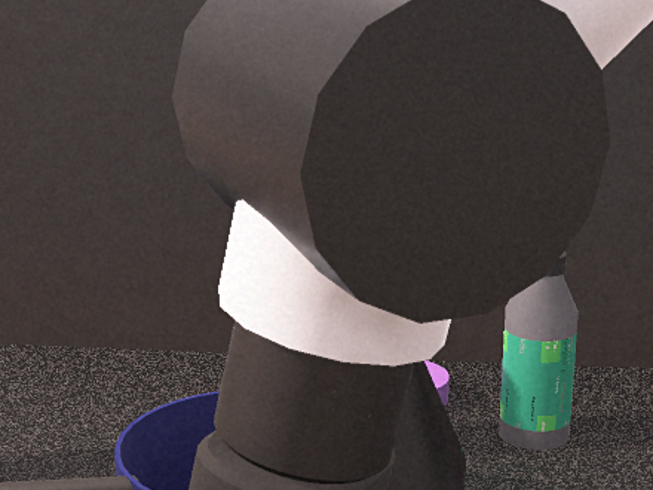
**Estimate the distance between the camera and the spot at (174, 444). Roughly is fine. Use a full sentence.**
The spot at (174, 444) has a depth from the camera of 937 mm.

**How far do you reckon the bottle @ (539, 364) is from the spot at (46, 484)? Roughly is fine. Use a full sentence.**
The 3D distance between the bottle @ (539, 364) and the spot at (46, 484) comes to 409 mm.

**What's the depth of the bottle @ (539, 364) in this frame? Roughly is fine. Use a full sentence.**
In this image, the depth of the bottle @ (539, 364) is roughly 1069 mm.

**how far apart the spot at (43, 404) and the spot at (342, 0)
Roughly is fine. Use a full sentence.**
distance from the spot at (43, 404) to the spot at (342, 0) is roughly 781 mm

